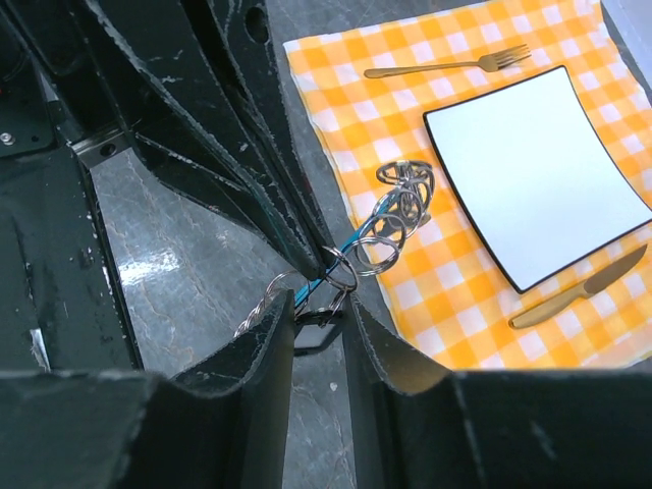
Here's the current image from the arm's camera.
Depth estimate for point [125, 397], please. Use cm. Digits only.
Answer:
3.3
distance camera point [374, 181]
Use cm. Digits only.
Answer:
41.6
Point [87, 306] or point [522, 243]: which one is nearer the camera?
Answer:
point [87, 306]
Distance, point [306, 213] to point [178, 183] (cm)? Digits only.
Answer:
5.6
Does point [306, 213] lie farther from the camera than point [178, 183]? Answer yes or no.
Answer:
No
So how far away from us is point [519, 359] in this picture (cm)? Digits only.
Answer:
40.0
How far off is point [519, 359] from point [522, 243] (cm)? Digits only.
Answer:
11.8
